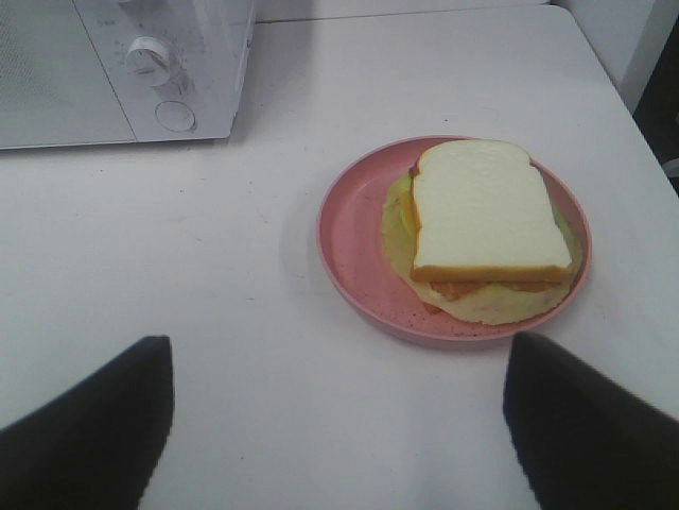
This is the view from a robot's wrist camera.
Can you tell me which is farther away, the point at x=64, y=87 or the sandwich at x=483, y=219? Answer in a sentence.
The more distant is the point at x=64, y=87.

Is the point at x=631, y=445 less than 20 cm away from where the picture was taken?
Yes.

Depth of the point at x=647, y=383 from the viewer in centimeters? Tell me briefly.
35.4 cm.

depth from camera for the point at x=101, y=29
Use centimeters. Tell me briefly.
About 43.2 cm from the camera.

